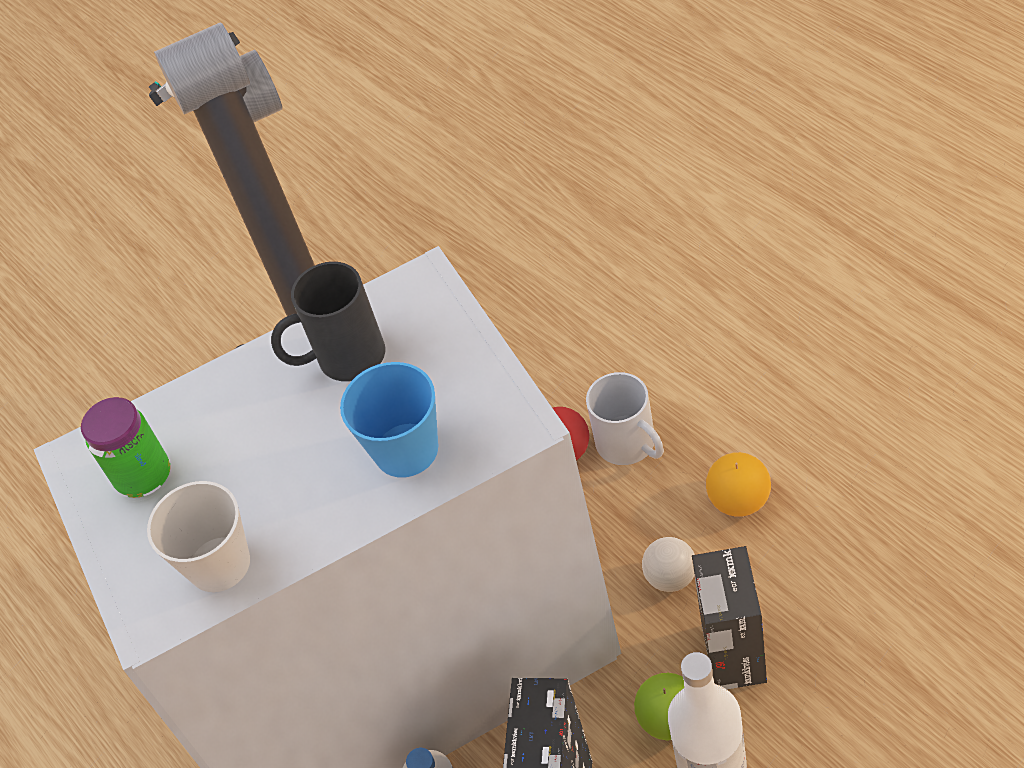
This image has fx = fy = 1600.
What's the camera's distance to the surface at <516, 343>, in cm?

The depth is 224 cm.

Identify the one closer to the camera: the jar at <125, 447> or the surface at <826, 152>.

The jar at <125, 447> is nearer.

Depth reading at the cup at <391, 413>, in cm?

Close to 158 cm.

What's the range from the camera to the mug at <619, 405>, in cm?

I'd say 211 cm.

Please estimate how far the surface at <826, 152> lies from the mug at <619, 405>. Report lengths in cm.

Approximately 55 cm.

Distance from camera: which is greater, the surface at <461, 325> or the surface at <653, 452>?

That's the surface at <653, 452>.

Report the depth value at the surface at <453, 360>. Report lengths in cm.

164 cm, roughly.

